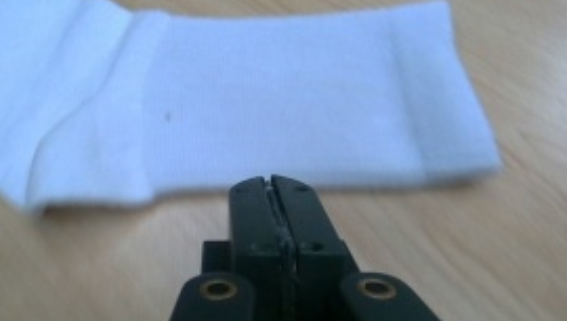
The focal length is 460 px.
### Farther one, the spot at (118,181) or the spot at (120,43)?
spot at (120,43)

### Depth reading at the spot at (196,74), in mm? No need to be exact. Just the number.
159

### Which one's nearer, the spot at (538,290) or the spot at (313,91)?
spot at (538,290)

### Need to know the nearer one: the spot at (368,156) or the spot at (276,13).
spot at (368,156)

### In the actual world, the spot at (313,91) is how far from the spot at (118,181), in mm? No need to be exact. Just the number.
71

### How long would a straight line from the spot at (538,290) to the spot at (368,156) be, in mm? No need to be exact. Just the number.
58

